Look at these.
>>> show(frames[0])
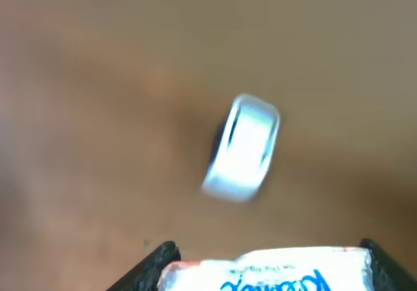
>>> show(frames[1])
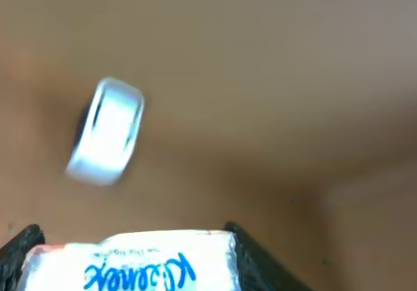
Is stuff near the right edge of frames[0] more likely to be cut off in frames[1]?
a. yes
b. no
b. no
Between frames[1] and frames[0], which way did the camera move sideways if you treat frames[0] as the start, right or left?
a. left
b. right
b. right
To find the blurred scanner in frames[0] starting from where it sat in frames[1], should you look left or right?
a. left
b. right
b. right
